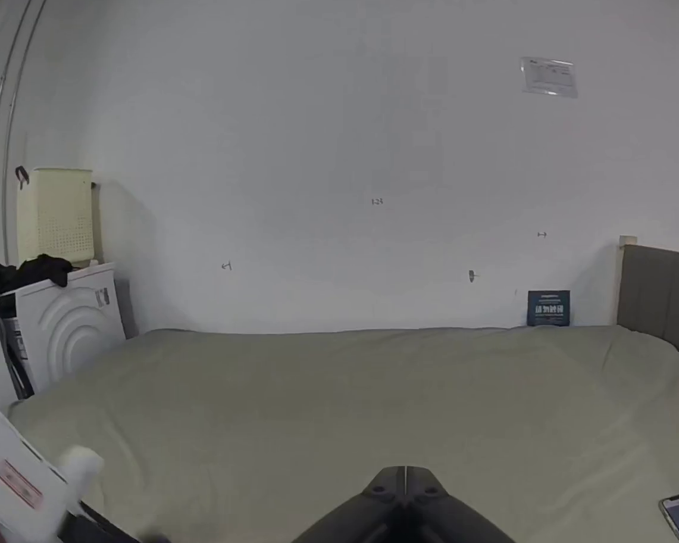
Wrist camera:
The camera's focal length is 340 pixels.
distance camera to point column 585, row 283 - 1.047 metres
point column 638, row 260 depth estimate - 0.812 metres
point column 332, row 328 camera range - 1.298 metres
